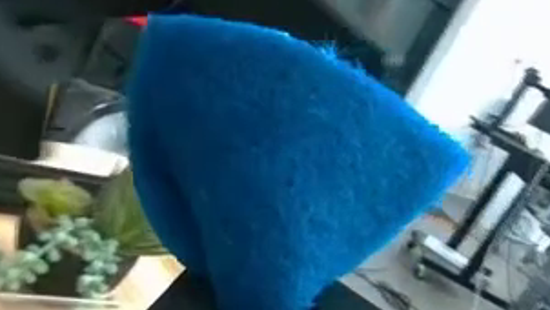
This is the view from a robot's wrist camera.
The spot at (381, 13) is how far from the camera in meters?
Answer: The camera is separated from the spot at (381, 13) by 4.81 metres.
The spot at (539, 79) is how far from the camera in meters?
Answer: The camera is separated from the spot at (539, 79) by 3.71 metres.
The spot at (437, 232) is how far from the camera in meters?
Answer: The camera is separated from the spot at (437, 232) by 4.47 metres.
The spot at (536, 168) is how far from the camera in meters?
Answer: The camera is separated from the spot at (536, 168) by 3.62 metres.
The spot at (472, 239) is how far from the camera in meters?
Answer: The camera is separated from the spot at (472, 239) by 4.15 metres.
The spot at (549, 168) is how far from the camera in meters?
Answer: The camera is separated from the spot at (549, 168) by 3.61 metres.
